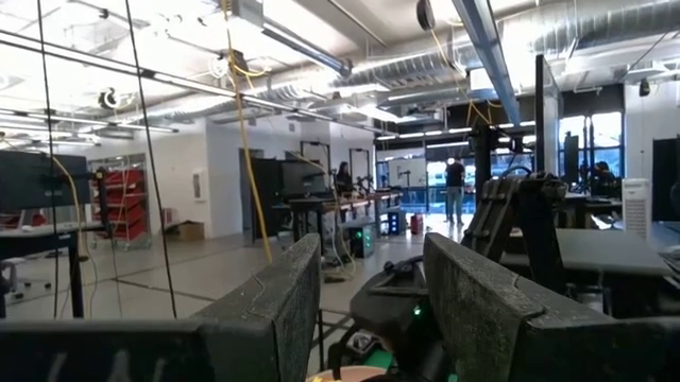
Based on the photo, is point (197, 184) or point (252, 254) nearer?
point (252, 254)

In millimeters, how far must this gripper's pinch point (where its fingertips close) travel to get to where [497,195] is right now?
403

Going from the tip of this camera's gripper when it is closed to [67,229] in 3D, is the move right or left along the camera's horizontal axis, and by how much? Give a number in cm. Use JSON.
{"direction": "left", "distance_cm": 187.0}

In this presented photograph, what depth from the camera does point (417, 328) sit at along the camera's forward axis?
30.3 cm

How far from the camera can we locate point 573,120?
5145mm

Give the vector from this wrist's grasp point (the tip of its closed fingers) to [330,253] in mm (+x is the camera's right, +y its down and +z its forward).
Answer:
(-173, 799, 4687)

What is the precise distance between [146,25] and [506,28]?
375.1cm

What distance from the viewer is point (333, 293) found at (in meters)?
3.716

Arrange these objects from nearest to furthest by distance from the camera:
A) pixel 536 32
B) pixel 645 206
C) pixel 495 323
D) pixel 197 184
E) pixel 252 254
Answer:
pixel 495 323 < pixel 645 206 < pixel 536 32 < pixel 252 254 < pixel 197 184

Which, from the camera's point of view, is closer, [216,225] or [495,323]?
[495,323]

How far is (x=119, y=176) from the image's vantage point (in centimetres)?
604.8

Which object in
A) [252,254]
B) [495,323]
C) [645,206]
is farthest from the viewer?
[252,254]

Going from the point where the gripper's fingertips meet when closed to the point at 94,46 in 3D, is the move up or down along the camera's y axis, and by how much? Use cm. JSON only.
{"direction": "up", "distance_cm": 172.6}

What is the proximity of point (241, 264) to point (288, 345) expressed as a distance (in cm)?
510.3

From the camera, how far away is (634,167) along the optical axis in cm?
492.9

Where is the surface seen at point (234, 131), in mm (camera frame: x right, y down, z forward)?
(-2143, -1254, 6789)

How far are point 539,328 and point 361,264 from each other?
472.0cm

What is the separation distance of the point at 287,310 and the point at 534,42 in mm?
4469

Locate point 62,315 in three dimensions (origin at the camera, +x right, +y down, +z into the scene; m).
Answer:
(-2.398, 1.038, 2.905)

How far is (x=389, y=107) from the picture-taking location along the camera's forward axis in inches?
227.64

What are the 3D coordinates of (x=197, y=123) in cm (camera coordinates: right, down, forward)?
(-273.9, -133.3, 644.2)

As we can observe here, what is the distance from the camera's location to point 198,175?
643.9 cm

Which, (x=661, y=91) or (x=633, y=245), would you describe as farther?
(x=661, y=91)

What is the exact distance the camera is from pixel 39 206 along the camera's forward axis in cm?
216.5

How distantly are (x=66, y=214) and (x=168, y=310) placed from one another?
1.458 meters

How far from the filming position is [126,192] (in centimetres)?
603.6

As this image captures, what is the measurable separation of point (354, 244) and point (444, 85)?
9.237 ft
